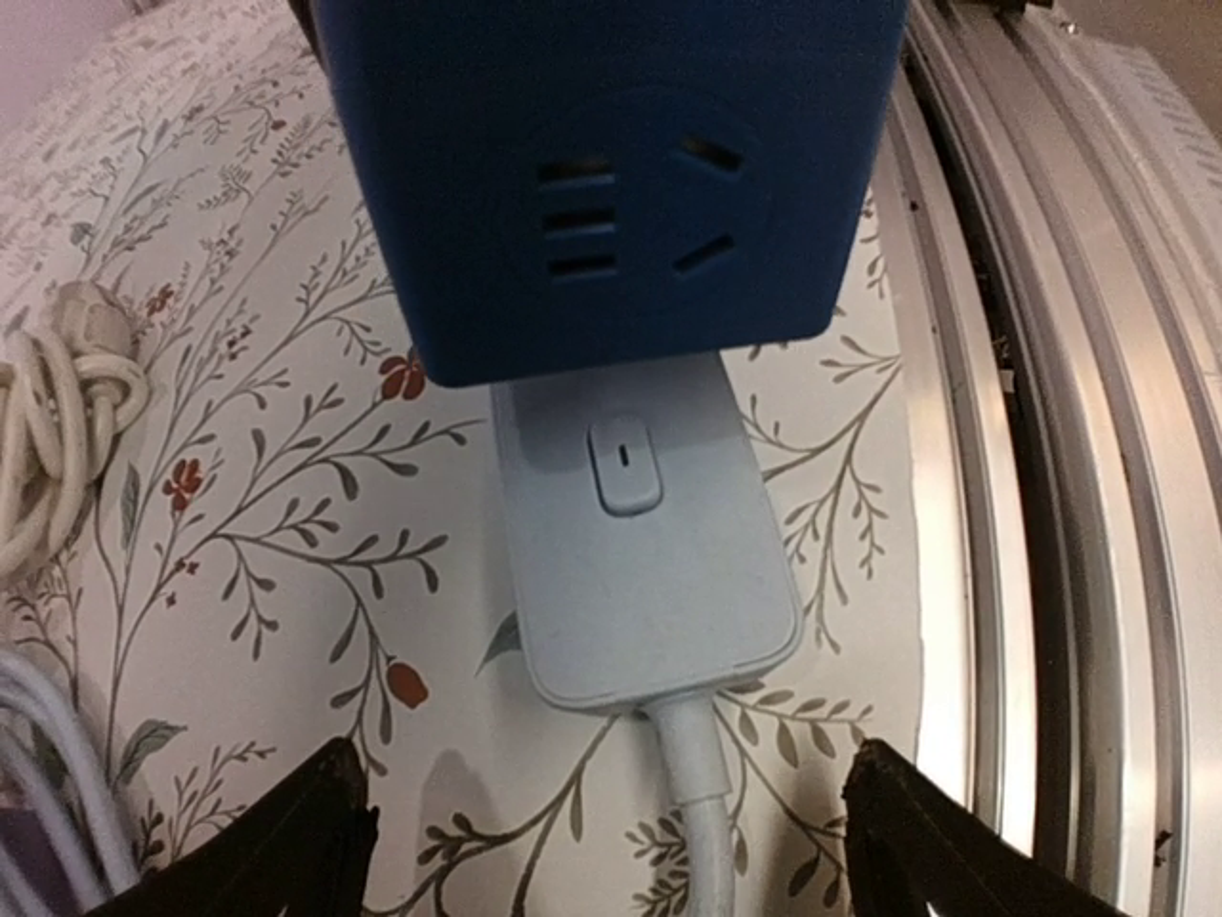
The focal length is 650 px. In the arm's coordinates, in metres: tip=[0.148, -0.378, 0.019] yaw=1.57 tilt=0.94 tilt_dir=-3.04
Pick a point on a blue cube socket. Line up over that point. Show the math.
Blue cube socket: at (625, 180)
Going straight down, the gripper lands at: (620, 784)
Offset right in the picture: about 0.010 m
Offset up in the picture: about 0.056 m
Picture right, in the arm's axes = (cos(yaw), sin(yaw)) = (cos(1.57), sin(1.57)) = (0.001, 1.000)
Picture up, in the arm's axes = (-sin(yaw), cos(yaw)) = (-1.000, 0.001)
Move = offset right * picture right + offset up * picture up = 0.010 * (0.001, 1.000) + 0.056 * (-1.000, 0.001) = (-0.056, 0.010) m
New position = tip + move = (0.148, -0.378) + (-0.056, 0.010) = (0.092, -0.368) m
Distance to move = sqrt((-0.056)^2 + 0.010^2) = 0.057 m
Lined up before the move (within 0.02 m)? 0.057 >= 0.02, so no
